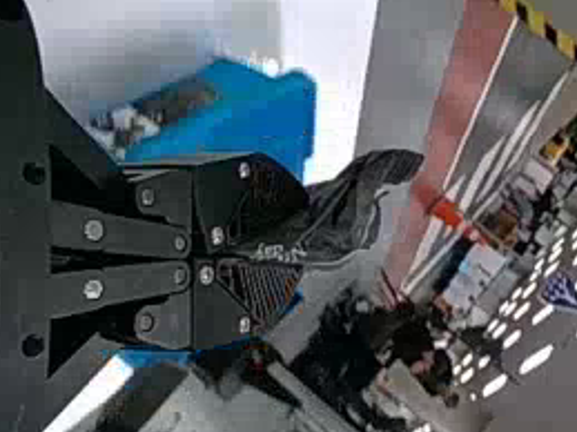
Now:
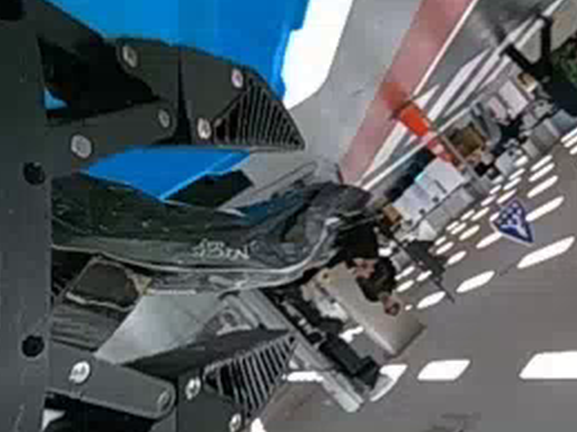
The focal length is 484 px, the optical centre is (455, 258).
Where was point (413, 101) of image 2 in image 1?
[443, 195]
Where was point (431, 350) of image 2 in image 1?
out of view
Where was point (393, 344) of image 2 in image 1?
out of view
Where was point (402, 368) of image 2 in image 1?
out of view
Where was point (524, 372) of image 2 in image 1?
out of view
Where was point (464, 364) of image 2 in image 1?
out of view
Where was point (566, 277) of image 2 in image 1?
out of view
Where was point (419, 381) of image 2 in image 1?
out of view
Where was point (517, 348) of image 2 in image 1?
out of view
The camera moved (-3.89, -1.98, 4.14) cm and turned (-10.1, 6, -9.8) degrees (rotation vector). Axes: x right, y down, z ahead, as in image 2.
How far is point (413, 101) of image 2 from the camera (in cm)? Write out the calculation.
In image 1: (443, 195)
Lens distortion: small
With the camera's turn undone = (443, 195) rotated by (10.1, -6, 9.8) degrees = (410, 99)
Parallax in x = 410 - 413 = -3 px, too small to triangulate
Depth ≈ 498.4 cm
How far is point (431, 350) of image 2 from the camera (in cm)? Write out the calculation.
In image 1: out of view, so can't triangulate
Depth ≈ 619.0 cm
